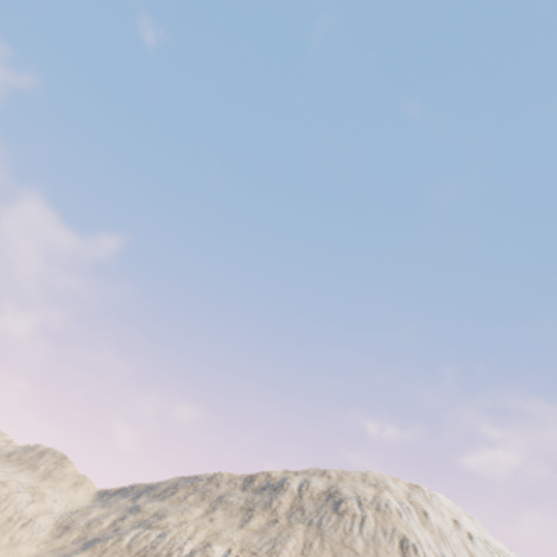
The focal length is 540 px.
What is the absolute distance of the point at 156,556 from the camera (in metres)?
63.7

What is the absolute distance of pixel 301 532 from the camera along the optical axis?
245 feet

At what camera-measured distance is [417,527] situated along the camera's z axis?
8160cm

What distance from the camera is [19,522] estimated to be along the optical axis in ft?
229

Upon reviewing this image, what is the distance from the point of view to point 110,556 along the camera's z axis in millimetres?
62849

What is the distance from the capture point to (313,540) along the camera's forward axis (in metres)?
72.4
